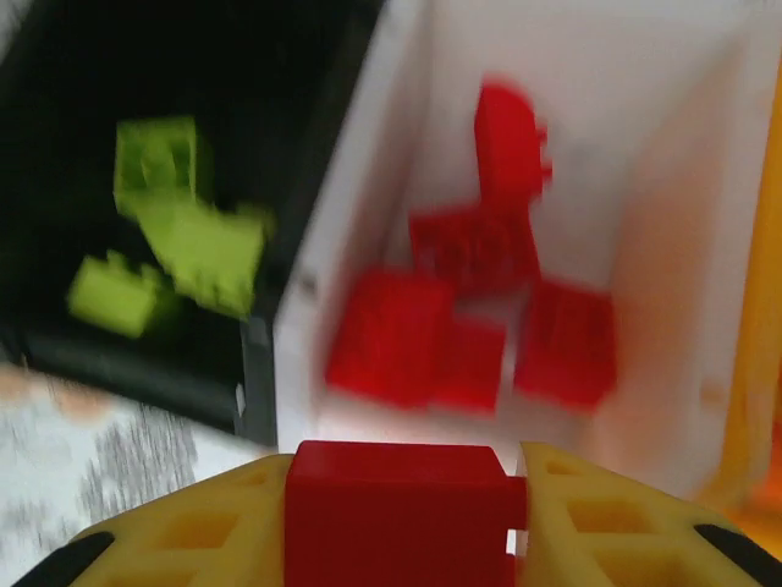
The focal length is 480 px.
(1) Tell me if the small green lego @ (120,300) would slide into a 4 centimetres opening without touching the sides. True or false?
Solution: True.
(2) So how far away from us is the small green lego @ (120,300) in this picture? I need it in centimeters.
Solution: 18.1 centimetres.
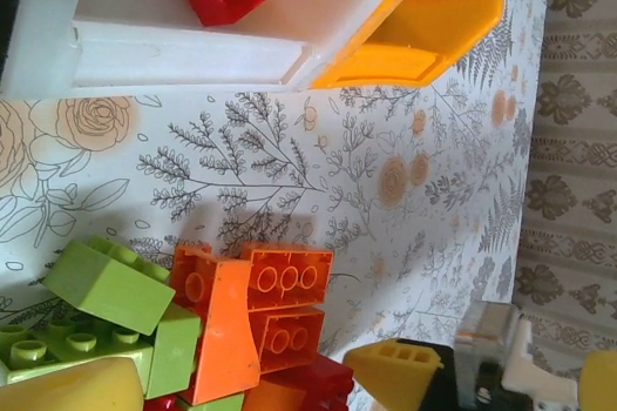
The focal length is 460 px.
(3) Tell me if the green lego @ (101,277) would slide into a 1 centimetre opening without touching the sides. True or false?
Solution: False.
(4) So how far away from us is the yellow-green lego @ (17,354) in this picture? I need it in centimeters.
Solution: 14.3 centimetres.
